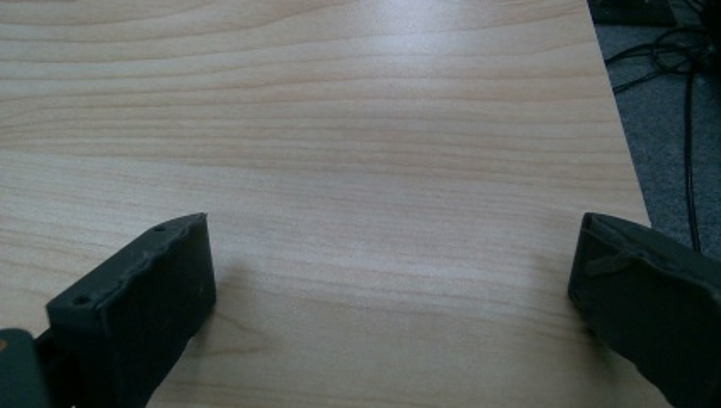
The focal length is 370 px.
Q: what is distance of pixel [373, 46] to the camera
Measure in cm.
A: around 13.9 centimetres
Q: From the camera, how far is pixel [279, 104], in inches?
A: around 5.0 inches
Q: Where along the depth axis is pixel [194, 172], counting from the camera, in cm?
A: around 11.4 centimetres
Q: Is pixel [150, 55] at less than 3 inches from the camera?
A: no
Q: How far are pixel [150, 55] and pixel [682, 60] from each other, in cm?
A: around 143.8 centimetres
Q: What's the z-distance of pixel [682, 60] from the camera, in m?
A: around 1.077 metres
